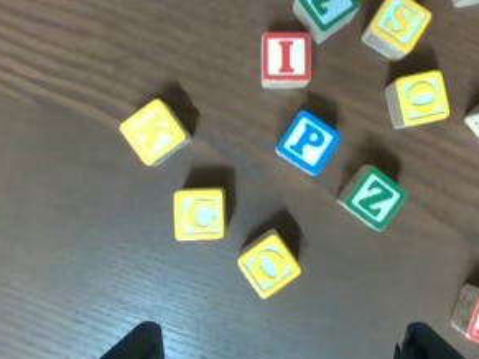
Query: For a robot that picked up the yellow block at pixel <267, 262>, which way would it carry it to reach the green block at pixel <374, 196>, left or right in the frame?
Result: right
Query: Is the blue block at pixel <308, 145> less than 0.6 inches wide from edge to edge?
Result: no
Query: Is the yellow block at pixel <267, 262> narrow enough to be grasped by fingers that can open only to 0.6 inches?
Result: no
Query: What is the camera-frame offset (left/right, up/down, forward/back) of the green block at pixel <374, 196> relative to the blue block at pixel <308, 145>?
Result: 1.6 inches to the right, 1.2 inches down, 0.1 inches forward
Query: Would the robot find the green block at pixel <374, 196> too wide for its fingers, which open to 1.9 inches?
Result: no
Query: The blue block at pixel <308, 145> remains still. In the picture, must the yellow block at pixel <267, 262> travel down or up to get to it?
Result: up
